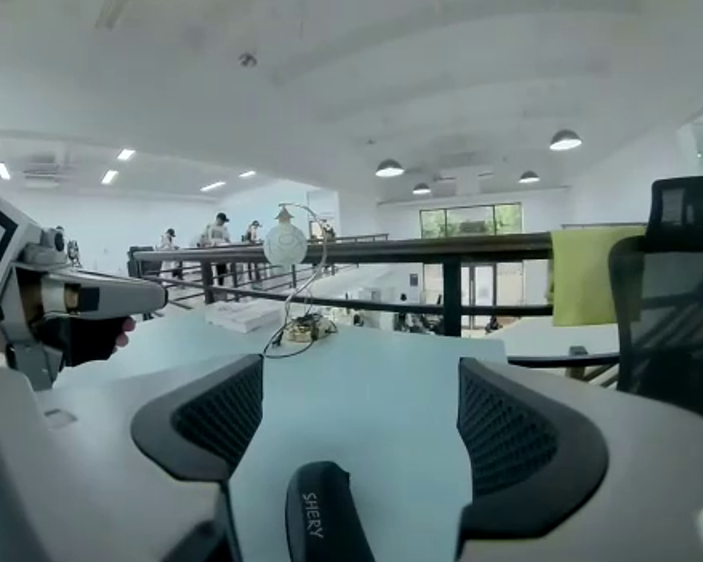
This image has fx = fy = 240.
nearest to cam (the point at 388,108|the point at 526,213):
The point at 388,108
farther object (the point at 215,353 | the point at 290,29):
The point at 290,29
nearer item, the point at 140,263 vs the point at 534,221:
The point at 140,263
the point at 297,305 depth:
104 cm
Distance (the point at 215,353, the point at 140,263):
272 cm
